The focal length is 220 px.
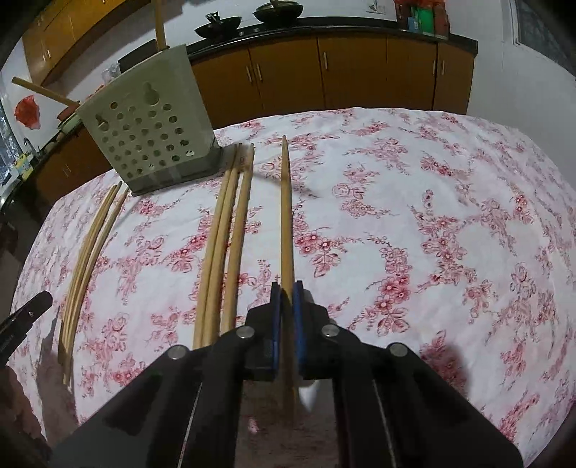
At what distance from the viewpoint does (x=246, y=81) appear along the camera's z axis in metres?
1.031

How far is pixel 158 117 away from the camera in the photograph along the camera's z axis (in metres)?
0.162

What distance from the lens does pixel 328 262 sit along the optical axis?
14.0 cm

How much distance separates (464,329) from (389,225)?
9.3 cm

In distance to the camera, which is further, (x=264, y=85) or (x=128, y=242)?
(x=264, y=85)

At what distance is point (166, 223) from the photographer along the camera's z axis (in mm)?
191

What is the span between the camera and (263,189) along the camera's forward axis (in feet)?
0.638

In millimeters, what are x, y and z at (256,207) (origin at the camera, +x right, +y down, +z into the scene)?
(-25, -23, 182)

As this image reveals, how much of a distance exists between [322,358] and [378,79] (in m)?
1.467

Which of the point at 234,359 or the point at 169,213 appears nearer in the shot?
the point at 234,359

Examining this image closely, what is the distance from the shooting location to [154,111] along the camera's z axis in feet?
0.510

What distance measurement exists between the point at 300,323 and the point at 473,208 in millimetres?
183

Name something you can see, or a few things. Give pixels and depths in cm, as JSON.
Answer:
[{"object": "tablecloth", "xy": [432, 215], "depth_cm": 14.9}, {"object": "pale perforated holder", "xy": [151, 133], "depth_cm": 17.3}]

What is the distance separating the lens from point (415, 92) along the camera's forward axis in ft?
3.403

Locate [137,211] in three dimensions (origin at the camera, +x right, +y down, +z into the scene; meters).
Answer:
(-0.174, -0.027, 0.215)

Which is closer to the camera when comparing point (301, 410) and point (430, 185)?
point (301, 410)

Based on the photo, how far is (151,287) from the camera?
0.148 metres
